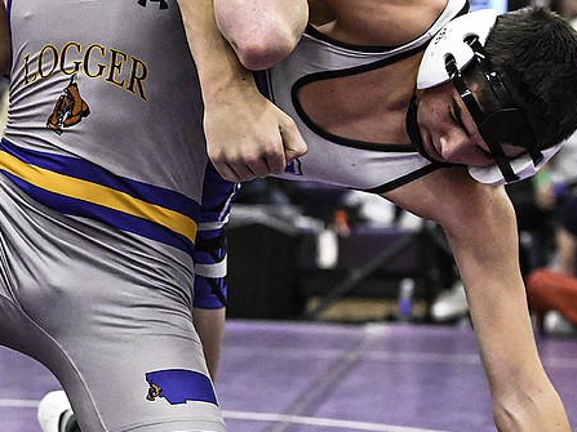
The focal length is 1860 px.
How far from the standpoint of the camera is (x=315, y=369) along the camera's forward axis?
21.1 feet

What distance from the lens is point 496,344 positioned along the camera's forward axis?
2777 mm

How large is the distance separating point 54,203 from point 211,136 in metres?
0.37

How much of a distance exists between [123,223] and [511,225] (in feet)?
1.93

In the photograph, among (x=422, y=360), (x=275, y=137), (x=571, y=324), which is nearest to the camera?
(x=275, y=137)

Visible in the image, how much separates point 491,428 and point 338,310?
501cm

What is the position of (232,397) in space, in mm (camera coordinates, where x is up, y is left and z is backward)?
(-531, 163, -5473)

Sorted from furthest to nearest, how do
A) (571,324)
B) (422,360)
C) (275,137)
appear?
(571,324) → (422,360) → (275,137)

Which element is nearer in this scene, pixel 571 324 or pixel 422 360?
pixel 422 360

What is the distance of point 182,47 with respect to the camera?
2.83 metres

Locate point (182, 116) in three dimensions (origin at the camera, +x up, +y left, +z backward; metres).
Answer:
(0.15, 0.16, -2.87)

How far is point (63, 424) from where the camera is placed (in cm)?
327

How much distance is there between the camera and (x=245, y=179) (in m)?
2.67

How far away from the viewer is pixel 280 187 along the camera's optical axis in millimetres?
10074

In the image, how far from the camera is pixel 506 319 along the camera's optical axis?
2781 mm

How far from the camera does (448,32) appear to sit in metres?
2.75

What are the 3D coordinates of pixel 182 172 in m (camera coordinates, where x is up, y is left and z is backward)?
(0.07, 0.17, -2.91)

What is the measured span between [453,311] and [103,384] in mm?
6141

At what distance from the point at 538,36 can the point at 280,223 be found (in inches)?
240

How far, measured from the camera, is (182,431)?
9.01 ft

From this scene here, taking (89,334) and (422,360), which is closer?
(89,334)

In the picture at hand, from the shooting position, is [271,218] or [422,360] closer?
[422,360]

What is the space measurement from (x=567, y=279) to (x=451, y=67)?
5680 millimetres
